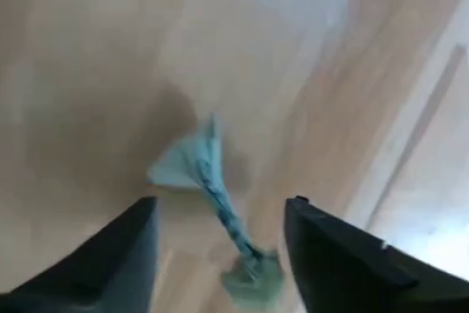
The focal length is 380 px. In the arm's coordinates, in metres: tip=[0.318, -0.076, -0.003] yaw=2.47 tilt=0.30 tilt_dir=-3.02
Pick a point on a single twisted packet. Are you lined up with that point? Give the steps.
Single twisted packet: at (212, 199)
Going straight down, the gripper lands at: (217, 204)
Offset right in the picture ≈ -0.002 m
Offset up in the picture ≈ 0.002 m
Picture right, in the arm's axes = (cos(yaw), sin(yaw)) = (cos(2.47), sin(2.47)) = (-0.783, 0.622)
Picture up, in the arm's axes = (-sin(yaw), cos(yaw)) = (-0.622, -0.783)
Move = offset right × picture right + offset up × picture up = -0.002 × (-0.783, 0.622) + 0.002 × (-0.622, -0.783) = (0.000, -0.003) m
New position = tip + move = (0.318, -0.076) + (0.000, -0.003) = (0.318, -0.079) m
Distance to move = √(0.000² + (-0.003)²) = 0.003 m
Lined up (within 0.02 m)? 0.003 < 0.02, so yes
